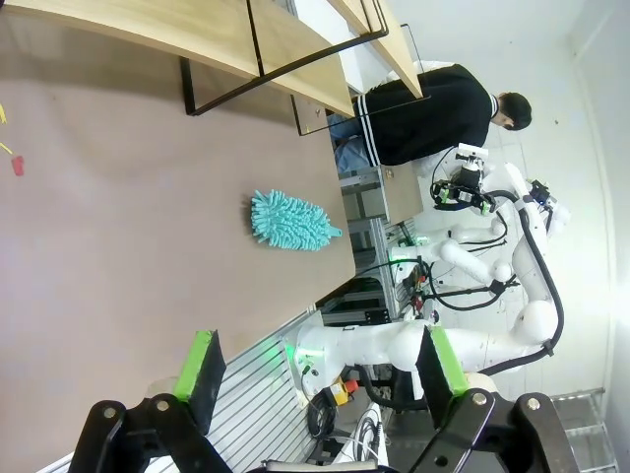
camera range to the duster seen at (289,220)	76.9 centimeters
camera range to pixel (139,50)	48.3 centimeters
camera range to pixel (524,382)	285.0 centimeters
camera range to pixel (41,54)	32.6 centimeters
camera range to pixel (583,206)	247.1 centimeters
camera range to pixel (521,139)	264.4 centimeters
